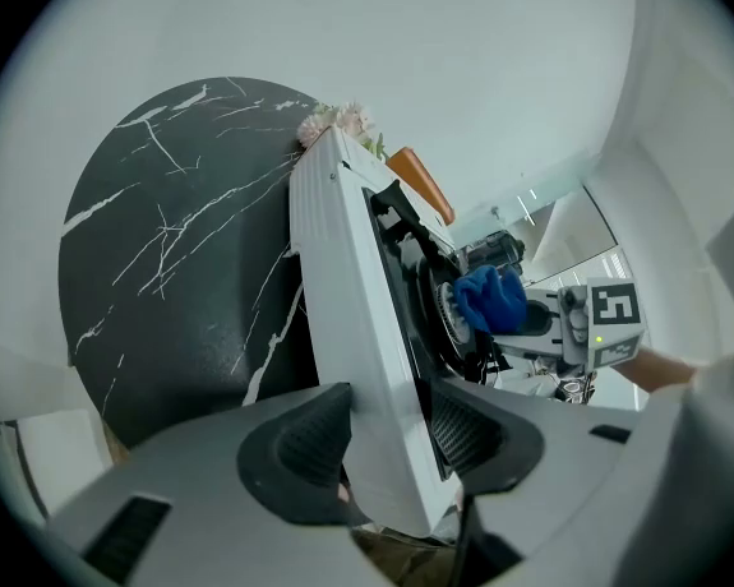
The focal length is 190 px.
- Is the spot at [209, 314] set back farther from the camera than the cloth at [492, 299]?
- No
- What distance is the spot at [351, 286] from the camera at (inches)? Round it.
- 4 inches
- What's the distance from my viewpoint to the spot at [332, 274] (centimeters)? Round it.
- 11 centimeters
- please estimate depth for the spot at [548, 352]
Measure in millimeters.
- 159 millimeters
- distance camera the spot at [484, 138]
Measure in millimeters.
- 866 millimeters
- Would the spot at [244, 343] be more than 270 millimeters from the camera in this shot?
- No
